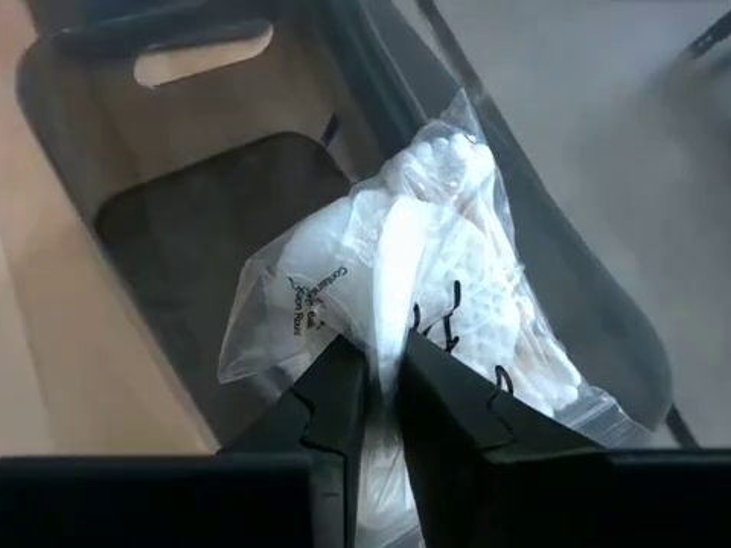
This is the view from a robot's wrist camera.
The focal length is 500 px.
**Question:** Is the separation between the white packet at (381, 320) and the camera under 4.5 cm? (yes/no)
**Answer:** no

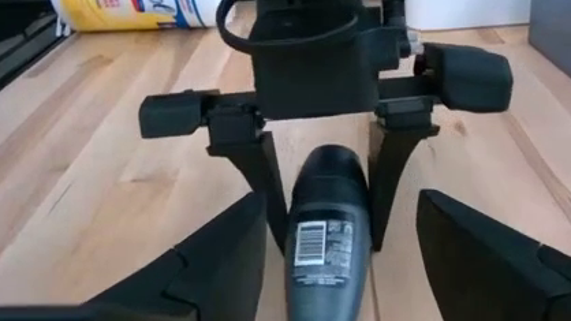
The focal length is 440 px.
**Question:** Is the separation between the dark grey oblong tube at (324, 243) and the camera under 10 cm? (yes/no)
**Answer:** no

